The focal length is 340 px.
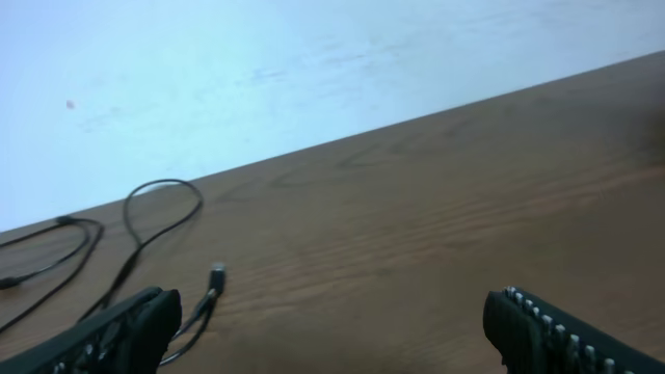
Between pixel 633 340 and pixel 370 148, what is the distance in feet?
1.37

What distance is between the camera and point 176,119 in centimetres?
54.3

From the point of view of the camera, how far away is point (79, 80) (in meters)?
0.48

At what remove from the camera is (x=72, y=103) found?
493 millimetres

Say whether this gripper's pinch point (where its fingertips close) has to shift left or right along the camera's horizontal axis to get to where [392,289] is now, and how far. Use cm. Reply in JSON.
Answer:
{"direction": "right", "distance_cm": 5.5}

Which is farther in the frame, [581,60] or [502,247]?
[581,60]

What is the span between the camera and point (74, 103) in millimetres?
493

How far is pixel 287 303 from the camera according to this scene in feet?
1.07

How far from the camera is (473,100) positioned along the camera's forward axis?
0.69m

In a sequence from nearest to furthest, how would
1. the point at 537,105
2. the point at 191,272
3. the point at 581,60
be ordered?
the point at 191,272, the point at 537,105, the point at 581,60

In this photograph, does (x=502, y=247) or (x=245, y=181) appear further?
(x=245, y=181)

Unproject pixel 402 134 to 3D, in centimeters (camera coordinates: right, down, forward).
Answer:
(12.3, -9.7, 61.5)

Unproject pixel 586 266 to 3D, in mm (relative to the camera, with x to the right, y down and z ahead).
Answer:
(231, 72, 307)

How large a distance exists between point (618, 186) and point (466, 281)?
246 millimetres

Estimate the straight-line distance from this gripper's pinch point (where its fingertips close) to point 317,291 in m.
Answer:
0.25

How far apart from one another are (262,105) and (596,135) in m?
0.53

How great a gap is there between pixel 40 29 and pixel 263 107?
0.31 metres

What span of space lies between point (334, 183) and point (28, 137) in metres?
0.46

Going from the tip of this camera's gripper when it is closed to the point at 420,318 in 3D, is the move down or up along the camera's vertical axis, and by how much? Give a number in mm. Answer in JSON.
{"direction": "down", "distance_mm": 79}

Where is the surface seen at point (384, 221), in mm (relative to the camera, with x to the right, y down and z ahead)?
(60, 41, 409)

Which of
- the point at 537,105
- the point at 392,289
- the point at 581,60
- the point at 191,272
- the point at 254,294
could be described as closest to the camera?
the point at 392,289

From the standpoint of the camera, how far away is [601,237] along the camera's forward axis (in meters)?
0.33

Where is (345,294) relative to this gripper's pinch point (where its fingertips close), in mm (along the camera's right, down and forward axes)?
(11, 69, 229)

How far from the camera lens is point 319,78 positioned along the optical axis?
578 mm

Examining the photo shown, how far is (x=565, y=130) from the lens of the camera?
1.750 feet

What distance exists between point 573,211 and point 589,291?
118 mm

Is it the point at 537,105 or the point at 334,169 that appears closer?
the point at 334,169
